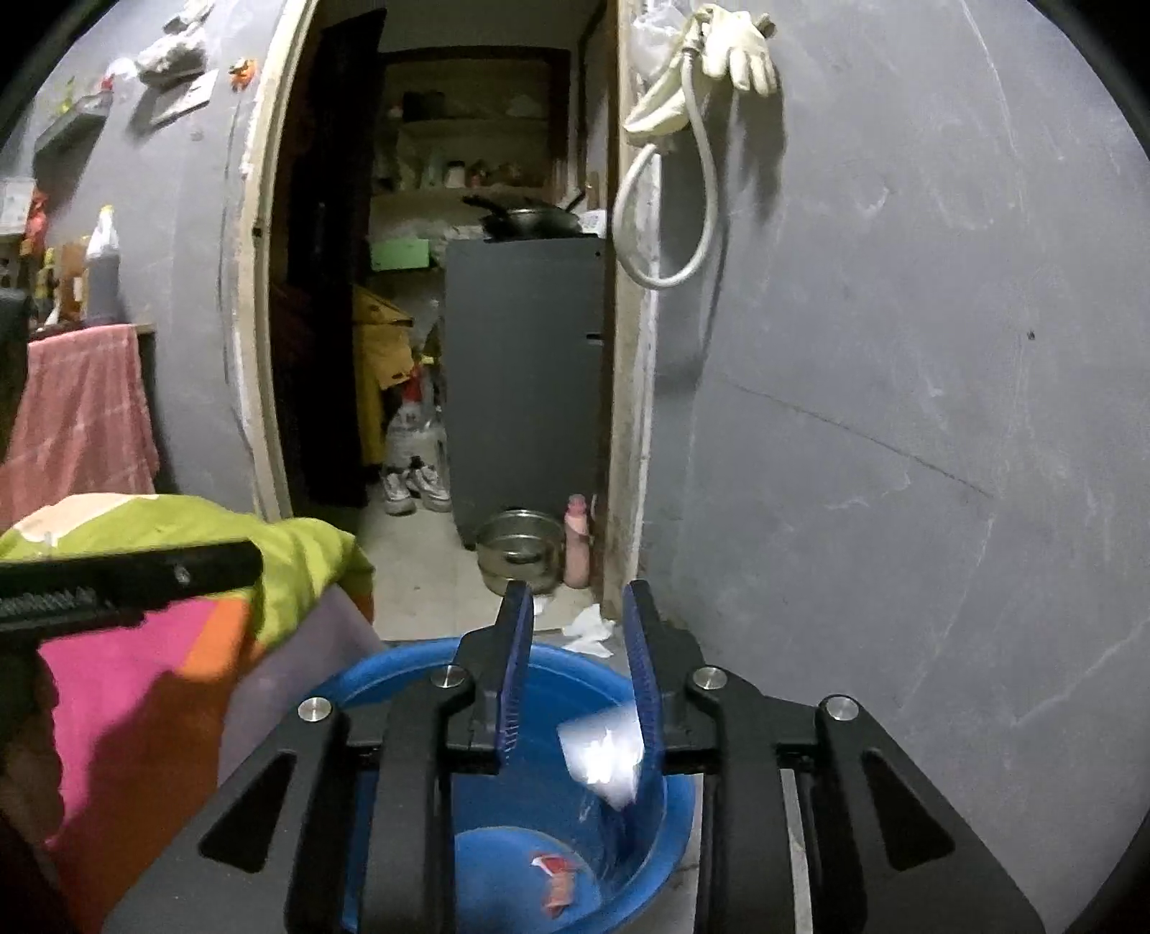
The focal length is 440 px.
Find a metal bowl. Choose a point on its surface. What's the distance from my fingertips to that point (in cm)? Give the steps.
Where the fingertips would meet: pixel (573, 600), depth ≈ 12.9 cm
Metal bowl: pixel (517, 543), depth ≈ 110.6 cm
Ahead = object depth − fingertip depth = 110.6 − 12.9 = 97.7 cm
Right of the fingertips ≈ -13.5 cm
Down from the fingertips ≈ 12.8 cm
Total distance = √(ahead² + right² + down²) = √(97.7² + (-13.5)² + 12.8²) = 99.5 cm
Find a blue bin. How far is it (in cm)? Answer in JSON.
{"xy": [529, 812], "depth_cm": 37.1}
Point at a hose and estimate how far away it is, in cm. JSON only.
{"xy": [648, 150], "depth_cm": 52.6}
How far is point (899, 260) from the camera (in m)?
0.312
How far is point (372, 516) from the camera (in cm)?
141.0
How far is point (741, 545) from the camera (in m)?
0.672
